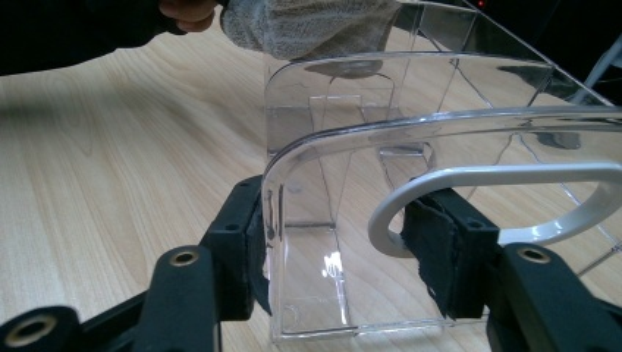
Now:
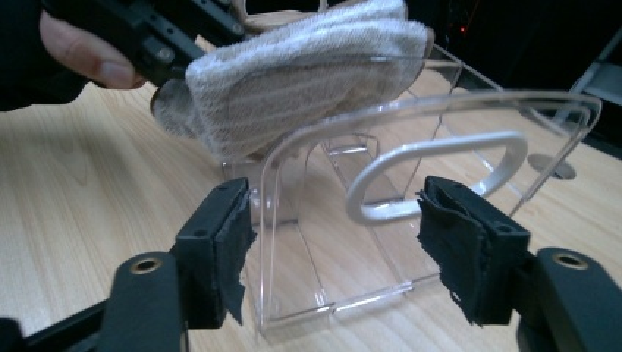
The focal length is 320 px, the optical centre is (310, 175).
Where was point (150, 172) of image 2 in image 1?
[151, 143]
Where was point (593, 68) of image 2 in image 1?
[620, 40]
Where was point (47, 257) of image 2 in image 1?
[55, 219]
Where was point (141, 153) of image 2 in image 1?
[143, 125]
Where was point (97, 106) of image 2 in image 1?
[102, 82]
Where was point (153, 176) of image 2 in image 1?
[153, 147]
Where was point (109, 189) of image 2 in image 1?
[112, 159]
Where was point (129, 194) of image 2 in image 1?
[131, 163]
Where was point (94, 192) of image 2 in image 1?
[98, 162]
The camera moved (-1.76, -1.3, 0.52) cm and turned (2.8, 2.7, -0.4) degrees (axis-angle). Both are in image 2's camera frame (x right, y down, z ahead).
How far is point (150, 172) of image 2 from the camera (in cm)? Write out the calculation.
Same point in image 1: (151, 143)
Lens distortion: small
Corrected for the turn = (151, 143) rotated by (-2.8, -2.7, 0.4) degrees = (133, 157)
Parallax in x = 133 - 150 = -17 px
Pixels from centre = 133 - 310 = -177 px
Depth = (focal length * move right - pixels from centre * move ahead) / parallax = (320 * (-1.76) - (-177) * 0.52) / (-17) = (-563.2 - (-92.04)) / (-17) = -471.16 / (-17) = 27.7 cm
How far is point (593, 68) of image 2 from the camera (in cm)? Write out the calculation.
Same point in image 1: (620, 40)
Lens distortion: small
Corrected for the turn = (620, 40) rotated by (-2.8, -2.7, 0.4) degrees = (588, 65)
Parallax in x = 588 - 593 = -5 px, too small to triangulate
Depth by eye: about 149.2 cm
